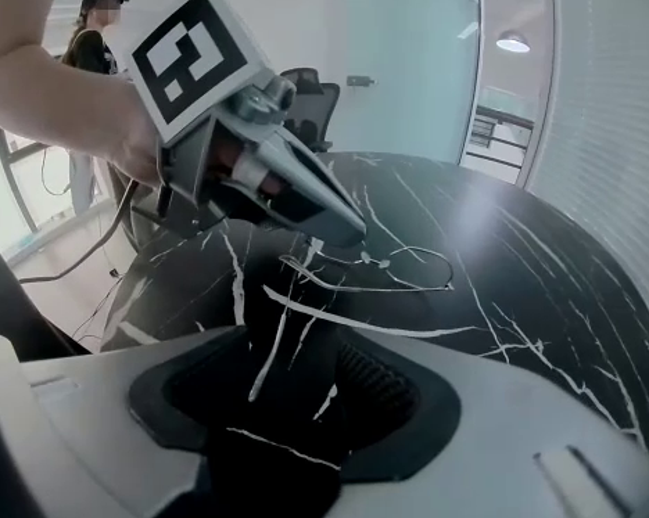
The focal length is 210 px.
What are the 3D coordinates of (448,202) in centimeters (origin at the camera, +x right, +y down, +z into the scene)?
(21.6, -9.0, 33.2)

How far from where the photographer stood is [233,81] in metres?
0.065

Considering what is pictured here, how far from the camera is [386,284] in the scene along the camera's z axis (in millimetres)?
193

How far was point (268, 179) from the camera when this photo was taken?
0.113 m

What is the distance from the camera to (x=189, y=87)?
2.51 inches

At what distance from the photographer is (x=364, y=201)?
315 millimetres

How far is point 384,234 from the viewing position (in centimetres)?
25.2

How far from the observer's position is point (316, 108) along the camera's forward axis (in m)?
1.201

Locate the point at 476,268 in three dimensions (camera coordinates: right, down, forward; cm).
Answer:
(16.9, 1.4, 21.4)

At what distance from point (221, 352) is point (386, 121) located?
171.1cm

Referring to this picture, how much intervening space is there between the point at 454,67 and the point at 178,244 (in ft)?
6.095

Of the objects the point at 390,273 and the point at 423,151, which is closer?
the point at 390,273

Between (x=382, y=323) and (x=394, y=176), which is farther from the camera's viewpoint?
(x=394, y=176)

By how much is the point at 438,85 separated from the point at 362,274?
1.696 metres

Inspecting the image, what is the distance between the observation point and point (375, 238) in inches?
9.62

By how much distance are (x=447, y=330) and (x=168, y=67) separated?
248 millimetres

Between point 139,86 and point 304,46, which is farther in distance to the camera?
point 304,46
